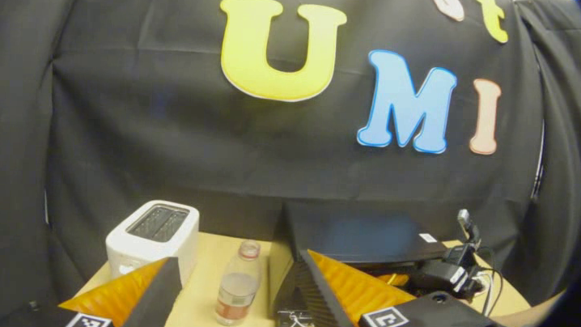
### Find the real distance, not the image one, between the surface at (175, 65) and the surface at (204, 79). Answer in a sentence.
From the surface at (175, 65) to the surface at (204, 79) it is 3.6 in.

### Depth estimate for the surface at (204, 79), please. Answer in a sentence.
From the lens, the surface at (204, 79) is about 23.9 in away.

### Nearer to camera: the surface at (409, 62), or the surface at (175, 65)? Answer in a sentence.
Between the surface at (409, 62) and the surface at (175, 65), the one that comes first in depth is the surface at (175, 65).

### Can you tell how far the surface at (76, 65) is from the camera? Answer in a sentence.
The z-distance from the camera to the surface at (76, 65) is 19.5 in.

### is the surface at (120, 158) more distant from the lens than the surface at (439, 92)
no

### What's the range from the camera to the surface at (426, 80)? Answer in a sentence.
The camera sees the surface at (426, 80) at a depth of 28.4 in.

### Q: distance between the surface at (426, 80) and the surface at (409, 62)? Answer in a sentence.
The surface at (426, 80) and the surface at (409, 62) are 3.5 in apart.

